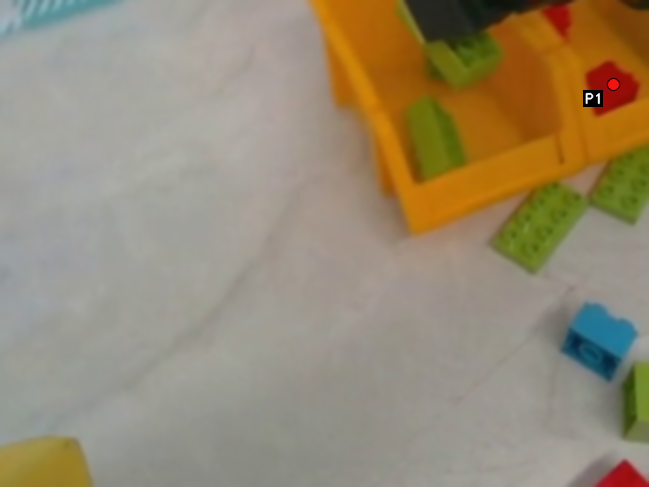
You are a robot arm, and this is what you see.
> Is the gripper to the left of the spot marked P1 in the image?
yes
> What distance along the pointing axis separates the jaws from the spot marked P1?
about 15.6 inches
